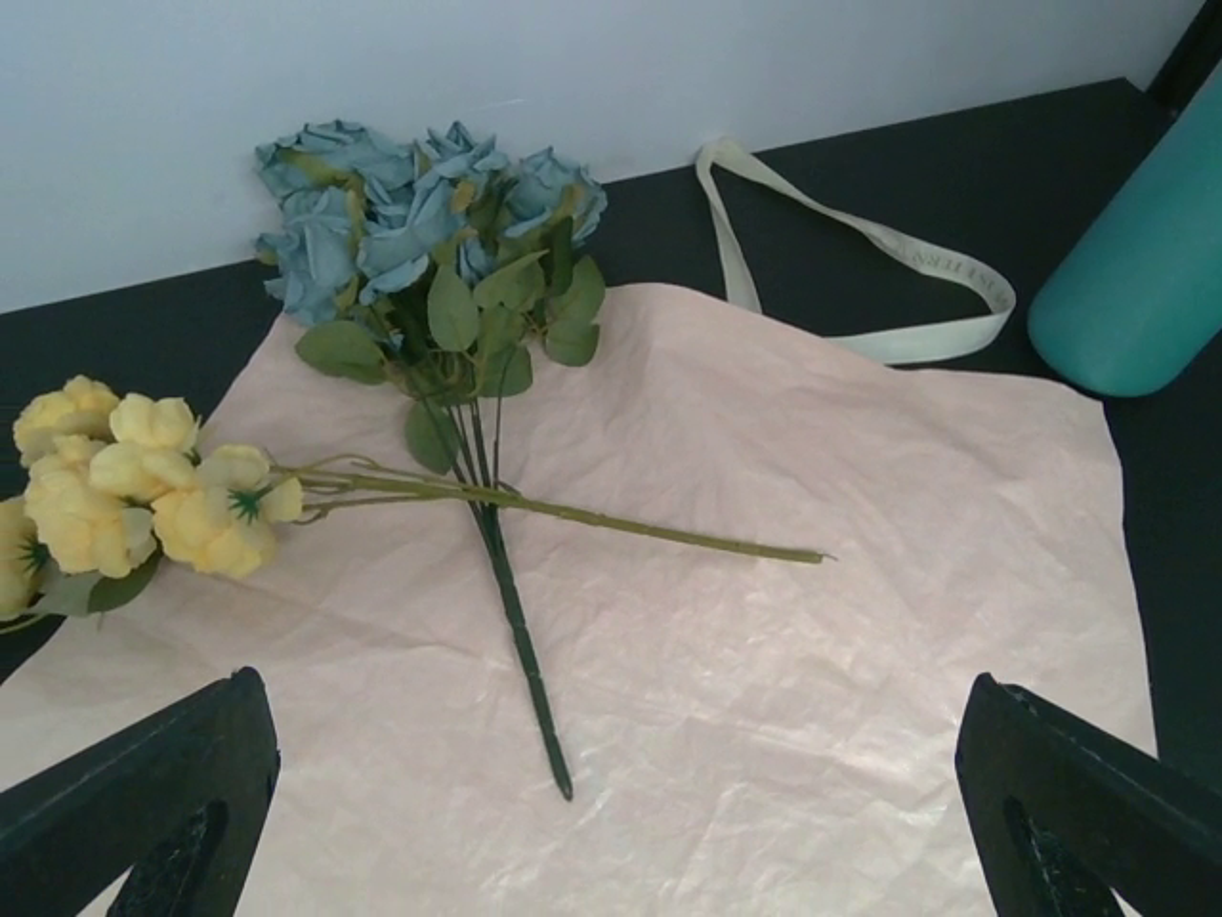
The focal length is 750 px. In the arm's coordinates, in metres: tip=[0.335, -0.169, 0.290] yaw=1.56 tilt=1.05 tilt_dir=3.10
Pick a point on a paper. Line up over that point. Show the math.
Paper: at (757, 711)
Where the gripper would land: (589, 898)
Gap right in the picture ≈ 0.081 m
Gap up in the picture ≈ 0.083 m
Picture right, in the arm's axes = (cos(yaw), sin(yaw)) = (cos(1.56), sin(1.56)) = (0.011, 1.000)
Picture up, in the arm's axes = (-sin(yaw), cos(yaw)) = (-1.000, 0.011)
Move = gap right * picture right + gap up * picture up = 0.081 * (0.011, 1.000) + 0.083 * (-1.000, 0.011) = (-0.082, 0.082) m
Target = tip + move = (0.335, -0.169) + (-0.082, 0.082) = (0.253, -0.087) m
Distance to move = sqrt((-0.082)^2 + 0.082^2) = 0.116 m
Lined up already (within 0.02 m)? 0.116 >= 0.02, so no
